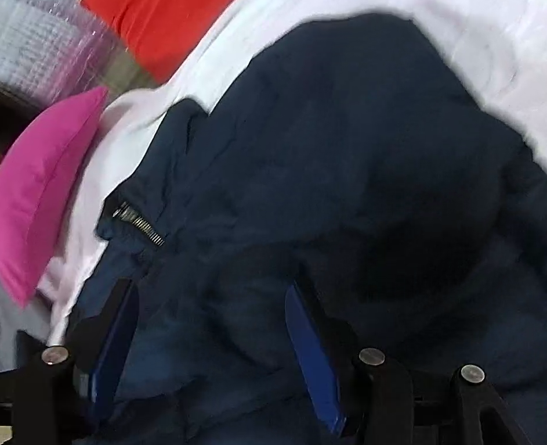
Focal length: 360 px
What distance separates the pink pillow at (39,190) from the camera? Roughly 47.7 centimetres.
Say the depth of the jacket at (375,190). Roughly 16.0 centimetres.
Say the depth of the spot at (301,152). Roughly 20.4 centimetres.
Are the camera and the spot at (241,44) separated by more than 90 centimetres? Reply YES or NO. NO.
Is the spot at (10,318) in front of the spot at (90,424), as seen from the camera? Reply YES or NO. NO.
What's the camera depth reading for the spot at (21,392)? Roughly 5.6 centimetres.
So how far is the pink pillow at (39,190) from the jacket at (375,190)? Roughly 52.4 centimetres.
distance the spot at (301,152) and the spot at (277,266) Roughly 6.7 centimetres.
